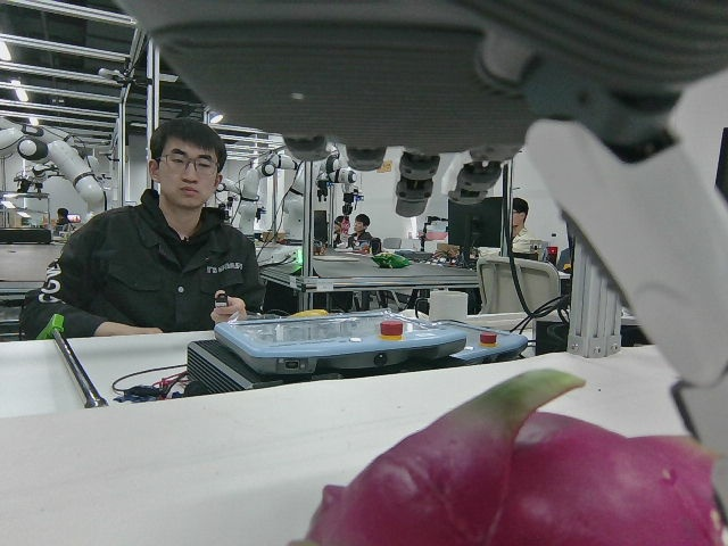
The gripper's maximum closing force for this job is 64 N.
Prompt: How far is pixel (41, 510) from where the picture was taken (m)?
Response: 0.282 m

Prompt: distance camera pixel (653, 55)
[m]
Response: 0.066 m

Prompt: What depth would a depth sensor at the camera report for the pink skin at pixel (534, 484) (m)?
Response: 0.130 m

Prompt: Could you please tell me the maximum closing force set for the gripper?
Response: The gripper's maximum closing force is 64 N.

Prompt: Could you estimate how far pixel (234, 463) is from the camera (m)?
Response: 0.344 m

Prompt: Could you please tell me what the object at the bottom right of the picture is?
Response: It is a pink dragon fruit.

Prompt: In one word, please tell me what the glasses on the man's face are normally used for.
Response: Seeing

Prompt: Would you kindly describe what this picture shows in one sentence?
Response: A robot hand hangs over a pink fruit on a white table, with a man in a dark jacket seated behind it in a workshop full of robot arms.

